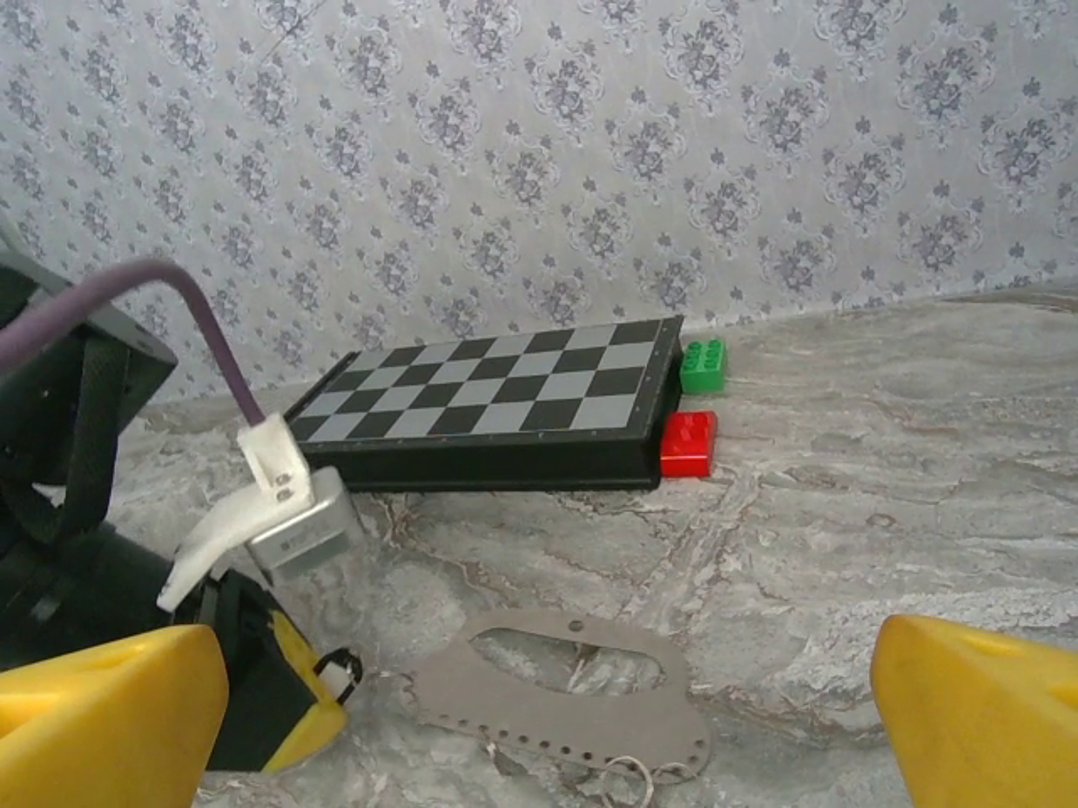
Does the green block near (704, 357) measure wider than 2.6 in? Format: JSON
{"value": false}
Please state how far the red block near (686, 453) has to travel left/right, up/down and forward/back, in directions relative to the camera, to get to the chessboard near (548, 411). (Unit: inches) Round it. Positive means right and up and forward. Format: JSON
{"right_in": -4, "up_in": 1, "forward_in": 2}
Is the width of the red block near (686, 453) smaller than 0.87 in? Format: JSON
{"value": false}
